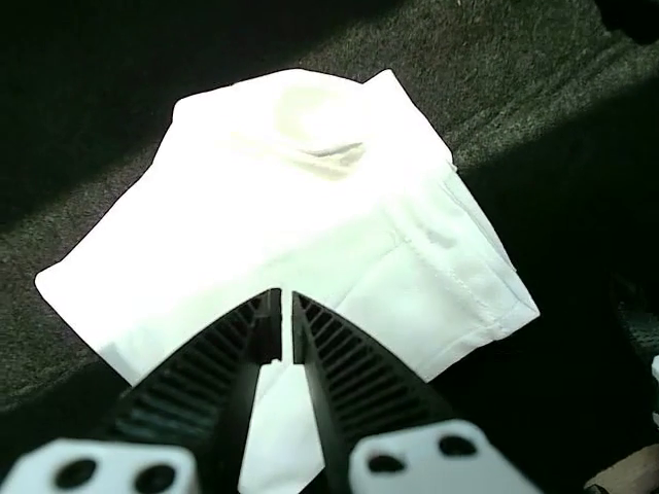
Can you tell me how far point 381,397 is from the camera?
9.2 centimetres

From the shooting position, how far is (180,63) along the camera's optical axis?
193mm

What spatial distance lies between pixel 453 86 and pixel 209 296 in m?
0.14

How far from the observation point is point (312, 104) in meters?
0.20

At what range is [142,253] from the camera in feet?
0.69

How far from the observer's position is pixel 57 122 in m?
0.20

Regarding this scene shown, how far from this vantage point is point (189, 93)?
195 millimetres

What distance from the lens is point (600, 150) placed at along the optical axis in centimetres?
20.1

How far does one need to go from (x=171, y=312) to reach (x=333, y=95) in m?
0.12

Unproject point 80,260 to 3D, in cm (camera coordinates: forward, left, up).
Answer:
(21.0, 10.6, -0.9)

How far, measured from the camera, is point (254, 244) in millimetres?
208

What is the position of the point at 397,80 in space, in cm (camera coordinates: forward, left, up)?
(19.6, -3.3, 6.6)

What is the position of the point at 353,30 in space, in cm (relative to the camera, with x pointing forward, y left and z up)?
(19.0, -1.4, 8.5)

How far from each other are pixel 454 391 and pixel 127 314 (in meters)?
0.16

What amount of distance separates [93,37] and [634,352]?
27.2 centimetres

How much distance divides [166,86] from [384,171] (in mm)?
98

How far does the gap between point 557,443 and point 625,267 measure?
0.311ft

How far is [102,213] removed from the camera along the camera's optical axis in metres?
0.21
